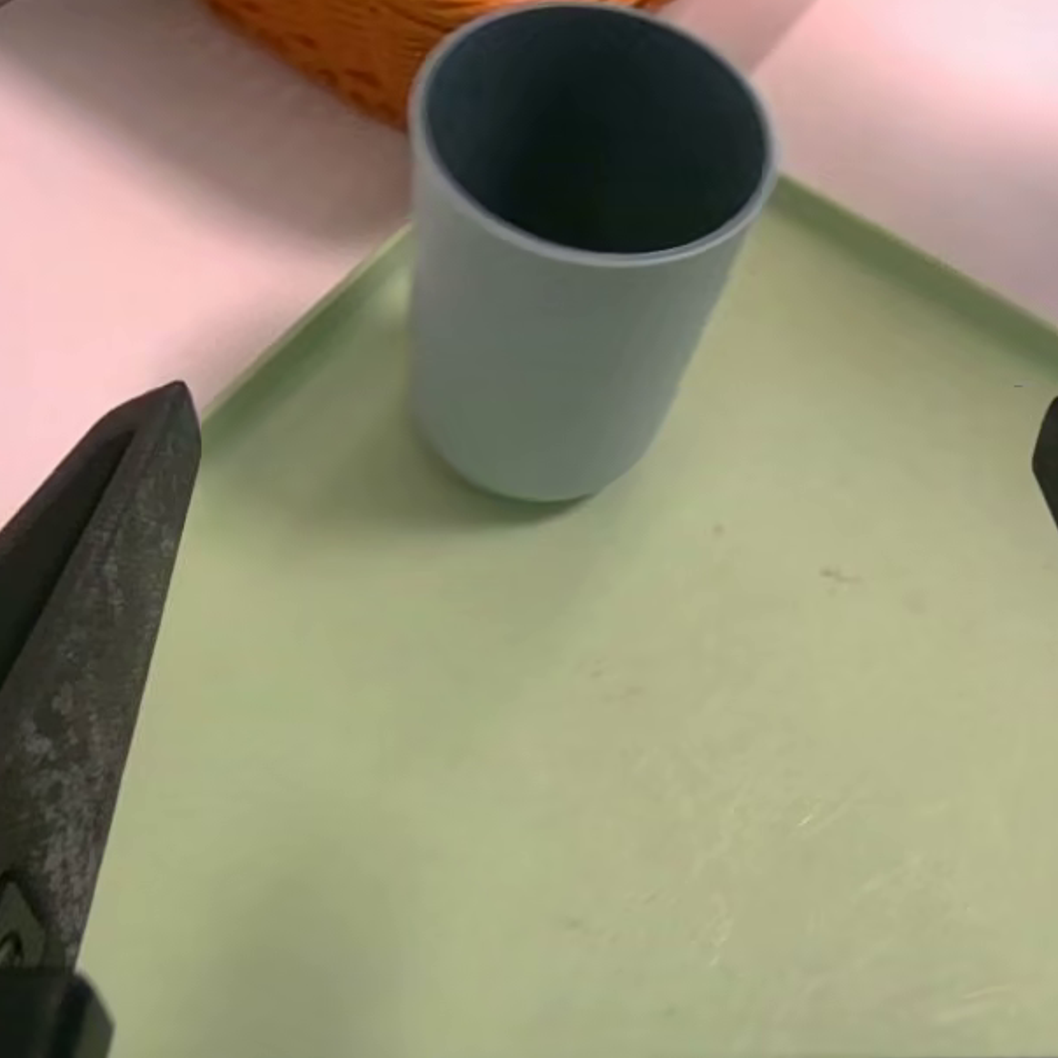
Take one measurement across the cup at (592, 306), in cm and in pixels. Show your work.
True span ≈ 11.3 cm
Opposite edges: (592, 4), (592, 493)
Apparent span = 493 − 4 = 489 px
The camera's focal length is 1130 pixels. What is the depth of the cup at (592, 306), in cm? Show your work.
Depth = focal length × true span ÷ apparent span = 1130 × 11.3 ÷ 489 = 26.1 cm
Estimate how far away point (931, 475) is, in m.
0.313
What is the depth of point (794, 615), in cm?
28.6
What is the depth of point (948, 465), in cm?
31.5
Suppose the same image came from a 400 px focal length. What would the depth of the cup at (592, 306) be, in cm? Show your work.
Depth = focal length × true span ÷ apparent span = 400 × 11.3 ÷ 489 = 9.2 cm
